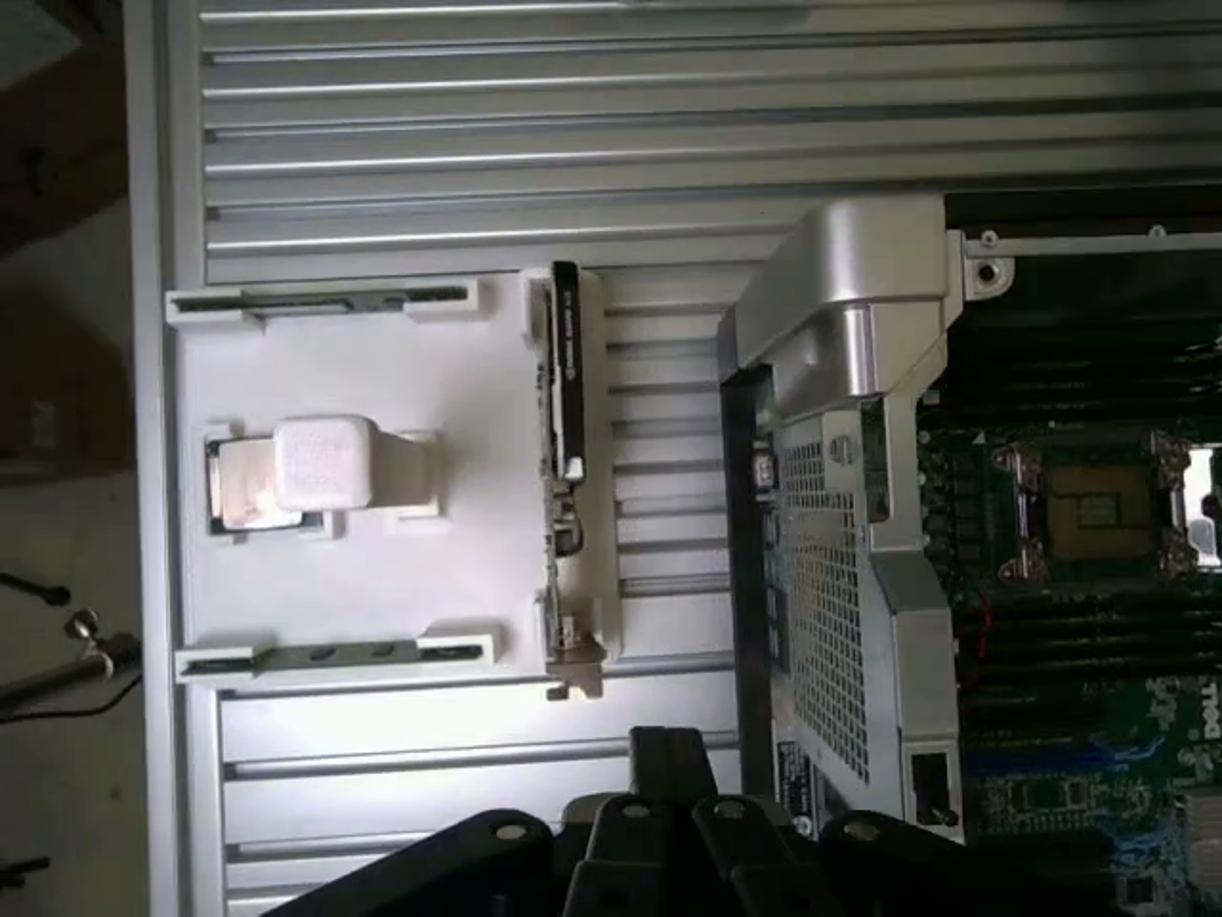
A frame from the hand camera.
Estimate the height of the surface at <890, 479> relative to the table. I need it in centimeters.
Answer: 15.0
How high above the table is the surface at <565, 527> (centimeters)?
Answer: 7.5
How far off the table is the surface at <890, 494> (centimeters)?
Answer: 15.0
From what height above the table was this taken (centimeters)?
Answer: 37.5
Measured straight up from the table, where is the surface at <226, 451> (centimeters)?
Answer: 2.1
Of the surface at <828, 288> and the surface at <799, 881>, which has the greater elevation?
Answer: surface at <799, 881>
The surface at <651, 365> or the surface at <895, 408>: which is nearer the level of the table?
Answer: surface at <651, 365>
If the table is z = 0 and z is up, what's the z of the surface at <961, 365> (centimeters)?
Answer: 1.6
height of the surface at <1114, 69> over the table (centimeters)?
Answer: 0.0
